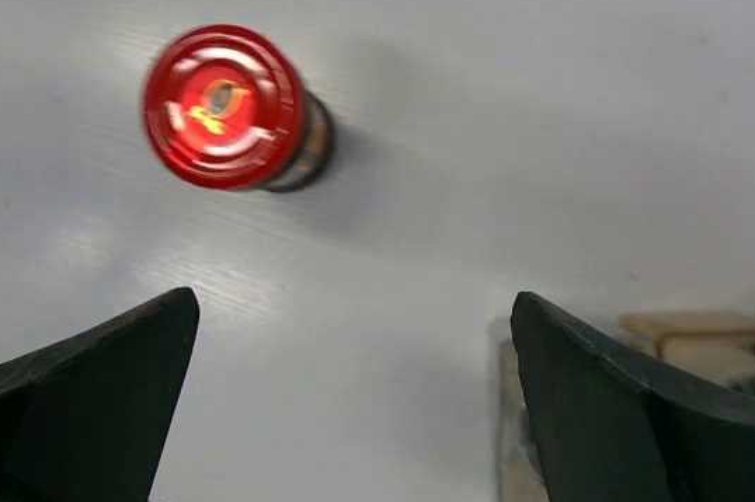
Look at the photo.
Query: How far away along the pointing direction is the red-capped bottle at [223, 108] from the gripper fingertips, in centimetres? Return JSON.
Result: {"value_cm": 9.3}
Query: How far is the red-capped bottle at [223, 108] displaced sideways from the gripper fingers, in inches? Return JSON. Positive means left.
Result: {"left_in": 2.1}
